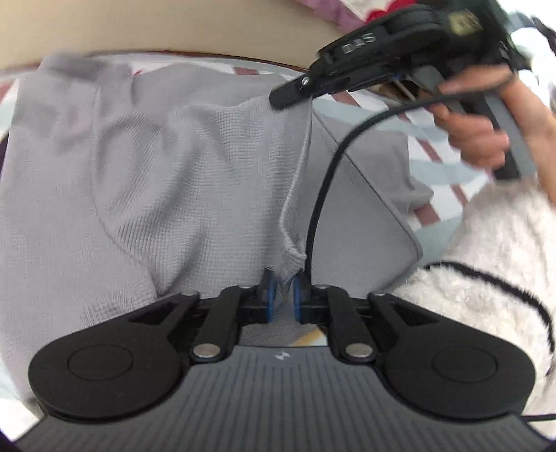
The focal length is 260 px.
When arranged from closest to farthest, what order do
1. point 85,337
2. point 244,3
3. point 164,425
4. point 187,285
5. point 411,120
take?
1. point 164,425
2. point 85,337
3. point 187,285
4. point 244,3
5. point 411,120

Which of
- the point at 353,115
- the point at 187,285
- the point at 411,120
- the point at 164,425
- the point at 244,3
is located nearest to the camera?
the point at 164,425

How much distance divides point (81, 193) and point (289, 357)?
0.636 feet

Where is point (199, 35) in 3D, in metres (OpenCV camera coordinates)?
(-0.137, -0.310, 0.329)

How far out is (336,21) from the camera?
387 mm

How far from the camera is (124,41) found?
0.272 meters

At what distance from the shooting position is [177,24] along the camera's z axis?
0.293 m

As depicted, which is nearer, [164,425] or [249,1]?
[164,425]

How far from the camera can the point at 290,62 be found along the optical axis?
17.90 inches

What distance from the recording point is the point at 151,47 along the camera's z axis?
1.007 ft

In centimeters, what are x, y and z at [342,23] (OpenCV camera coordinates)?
(11.9, -39.9, 39.3)

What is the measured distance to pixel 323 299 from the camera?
0.107m

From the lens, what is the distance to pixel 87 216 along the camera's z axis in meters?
0.151

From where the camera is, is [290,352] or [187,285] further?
[187,285]

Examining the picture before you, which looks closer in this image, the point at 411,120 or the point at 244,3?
the point at 244,3

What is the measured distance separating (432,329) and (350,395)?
3.6 cm

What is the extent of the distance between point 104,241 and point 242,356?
142mm

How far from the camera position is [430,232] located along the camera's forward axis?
325 mm

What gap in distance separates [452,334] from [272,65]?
1.620 ft

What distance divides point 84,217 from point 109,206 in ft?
0.075

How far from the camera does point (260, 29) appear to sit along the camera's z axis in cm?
36.3

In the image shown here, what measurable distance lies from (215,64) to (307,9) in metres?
0.201

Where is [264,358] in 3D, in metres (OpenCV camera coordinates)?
(-0.005, 0.035, 0.061)
